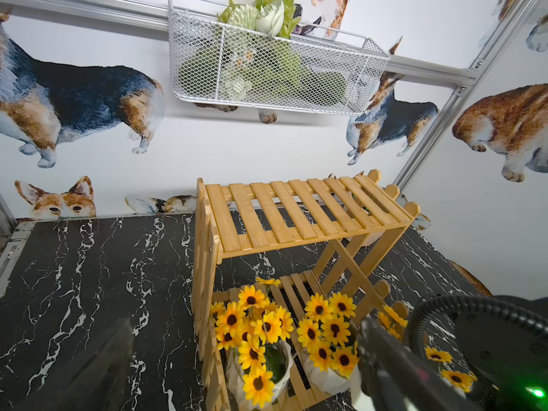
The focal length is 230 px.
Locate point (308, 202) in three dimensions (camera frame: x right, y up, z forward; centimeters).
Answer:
(4.3, 0.4, 30.8)

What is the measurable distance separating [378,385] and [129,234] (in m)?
0.579

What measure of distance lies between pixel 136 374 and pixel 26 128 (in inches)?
18.49

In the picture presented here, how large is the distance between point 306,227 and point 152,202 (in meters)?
0.487

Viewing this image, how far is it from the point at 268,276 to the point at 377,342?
474 millimetres

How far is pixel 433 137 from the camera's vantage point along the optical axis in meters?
0.823

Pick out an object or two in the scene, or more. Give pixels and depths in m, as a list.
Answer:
- shelves (297, 212): 0.288 m

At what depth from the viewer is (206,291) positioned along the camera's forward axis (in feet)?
0.881

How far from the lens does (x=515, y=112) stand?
66.9cm

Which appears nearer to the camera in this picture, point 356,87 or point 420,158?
point 356,87

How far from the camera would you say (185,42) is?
31.2 cm

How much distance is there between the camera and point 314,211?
29.9 cm

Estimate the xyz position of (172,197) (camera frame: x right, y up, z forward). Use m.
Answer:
(-0.282, 0.021, 0.606)

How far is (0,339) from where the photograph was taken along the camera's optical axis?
1.047 feet

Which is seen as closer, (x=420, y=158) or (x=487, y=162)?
(x=487, y=162)

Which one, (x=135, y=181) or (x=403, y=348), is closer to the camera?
(x=403, y=348)

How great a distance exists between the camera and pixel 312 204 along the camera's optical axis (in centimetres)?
30.9

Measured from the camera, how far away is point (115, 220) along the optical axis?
53.7cm
